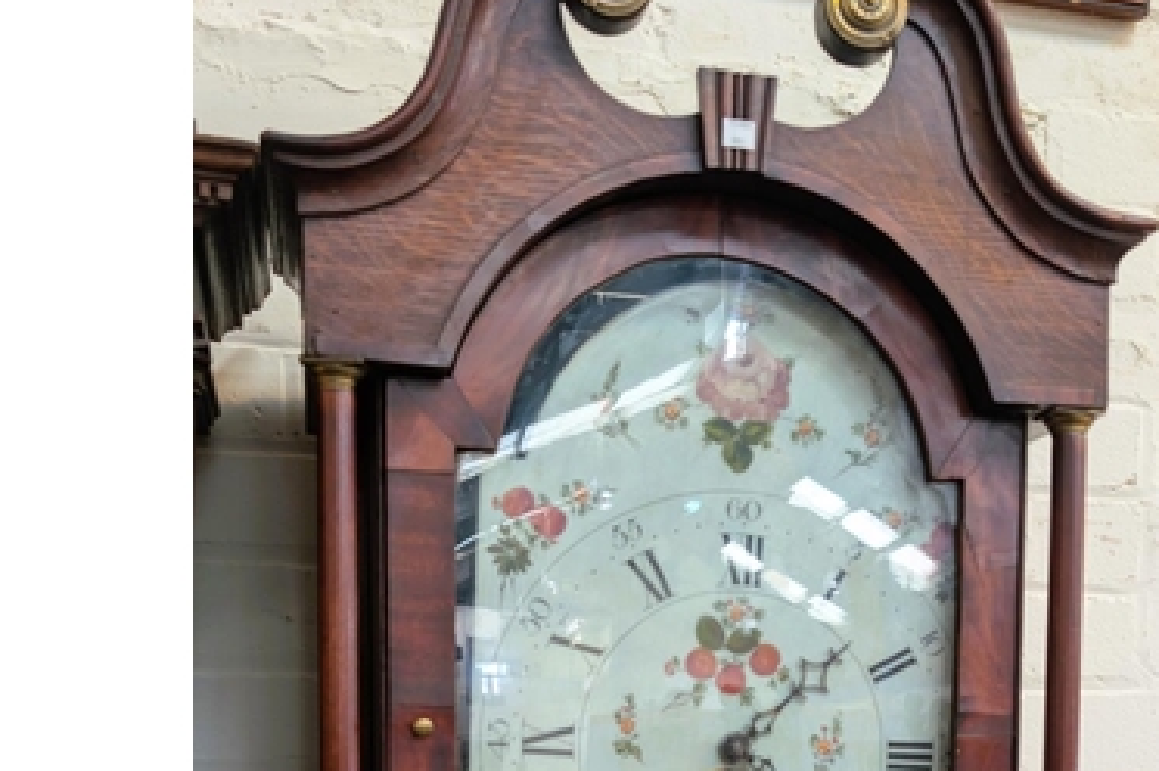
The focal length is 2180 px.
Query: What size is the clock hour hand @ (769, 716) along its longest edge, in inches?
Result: About 4.1 in.
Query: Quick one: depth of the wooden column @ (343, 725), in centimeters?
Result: About 129.8 cm.
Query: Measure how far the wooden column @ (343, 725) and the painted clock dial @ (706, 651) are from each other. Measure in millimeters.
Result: About 228 mm.
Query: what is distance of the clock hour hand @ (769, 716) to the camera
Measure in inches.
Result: About 53.8 in.
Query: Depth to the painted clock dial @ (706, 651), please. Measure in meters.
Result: About 1.359 m.
